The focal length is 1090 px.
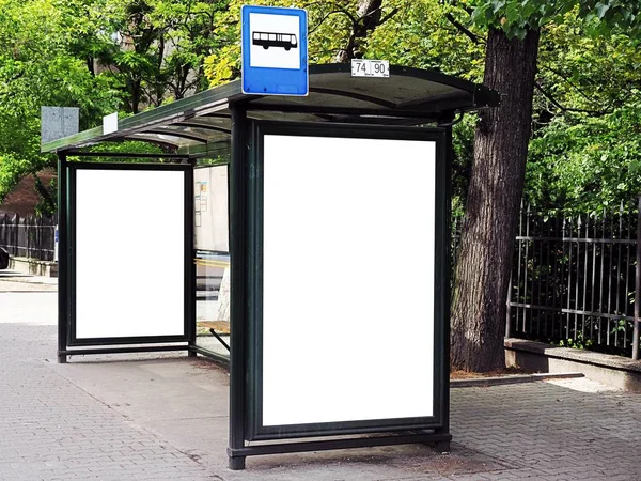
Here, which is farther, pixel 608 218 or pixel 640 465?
pixel 608 218

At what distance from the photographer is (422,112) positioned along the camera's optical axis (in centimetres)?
750

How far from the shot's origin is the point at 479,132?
11.0m

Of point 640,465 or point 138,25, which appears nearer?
point 640,465

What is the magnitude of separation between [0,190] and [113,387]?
2321 cm

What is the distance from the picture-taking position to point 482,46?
17031mm

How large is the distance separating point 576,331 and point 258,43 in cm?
600

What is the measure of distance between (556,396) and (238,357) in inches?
163

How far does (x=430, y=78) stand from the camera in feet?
22.6

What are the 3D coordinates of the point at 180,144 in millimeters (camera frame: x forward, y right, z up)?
(11945, -1535, 1045)

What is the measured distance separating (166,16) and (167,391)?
20.4 metres

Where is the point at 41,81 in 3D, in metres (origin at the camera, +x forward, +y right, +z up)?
(26.09, -6.67, 3.79)

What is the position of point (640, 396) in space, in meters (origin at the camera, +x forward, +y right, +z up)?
(10.03, 2.94, -1.43)

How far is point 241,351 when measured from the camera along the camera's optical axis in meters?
6.88

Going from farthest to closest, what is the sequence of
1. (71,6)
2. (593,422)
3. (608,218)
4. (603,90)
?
(71,6), (603,90), (608,218), (593,422)

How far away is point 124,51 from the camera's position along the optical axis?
3108 centimetres

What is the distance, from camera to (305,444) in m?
7.02

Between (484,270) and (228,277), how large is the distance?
8.43 ft

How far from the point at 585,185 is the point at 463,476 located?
6.44 m

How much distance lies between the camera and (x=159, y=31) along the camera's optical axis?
31.4 meters

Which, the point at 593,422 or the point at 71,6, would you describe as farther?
the point at 71,6

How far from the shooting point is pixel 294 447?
697cm

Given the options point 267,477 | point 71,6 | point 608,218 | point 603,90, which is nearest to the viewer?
point 267,477
